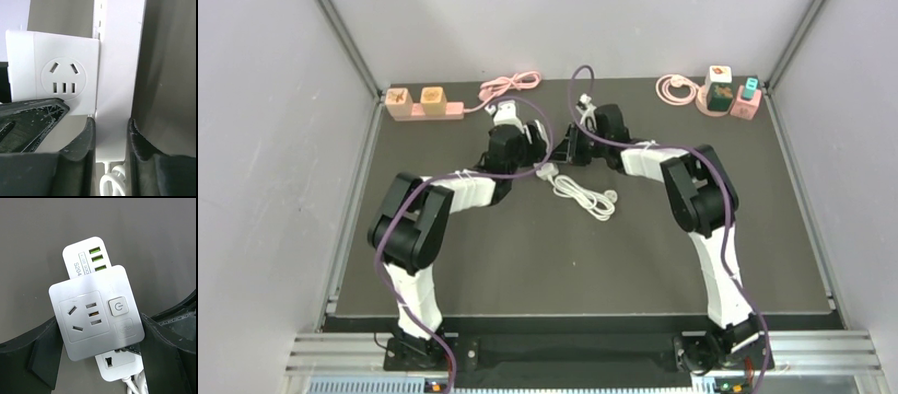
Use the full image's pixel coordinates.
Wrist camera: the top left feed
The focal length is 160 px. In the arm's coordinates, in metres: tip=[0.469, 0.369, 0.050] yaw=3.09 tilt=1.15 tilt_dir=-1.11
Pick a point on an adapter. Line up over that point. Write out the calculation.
Adapter: pixel (62, 81)
Going straight down, the gripper lands at: (132, 119)
Gap right in the image ≈ 0.002 m
Gap up in the image ≈ 0.031 m
Image right, in the arm's axes = (cos(yaw), sin(yaw)) = (cos(3.09), sin(3.09)) = (-0.999, 0.052)
Image up, in the arm's axes = (-sin(yaw), cos(yaw)) = (-0.052, -0.999)
Move = gap right · image right + gap up · image up = 0.002 · (-0.999, 0.052) + 0.031 · (-0.052, -0.999) = (-0.004, -0.031) m
Goal = tip + move = (0.469, 0.369) + (-0.004, -0.031) = (0.465, 0.338) m
Distance to move = √((-0.004)² + (-0.031)²) = 0.031 m
Lined up already (within 0.02 m)? 0.031 ≥ 0.02, so no
